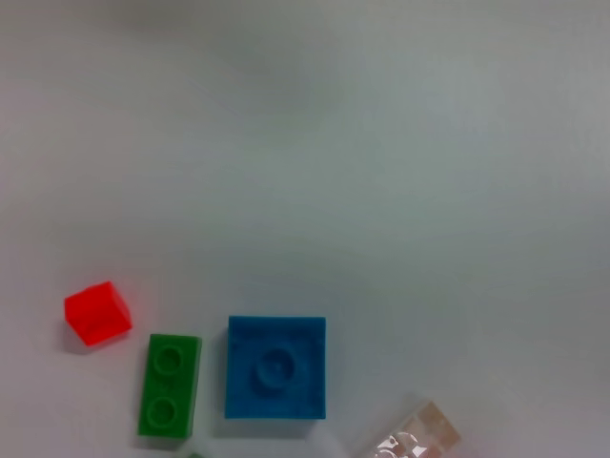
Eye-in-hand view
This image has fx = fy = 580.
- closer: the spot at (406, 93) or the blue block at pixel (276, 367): blue block at pixel (276, 367)
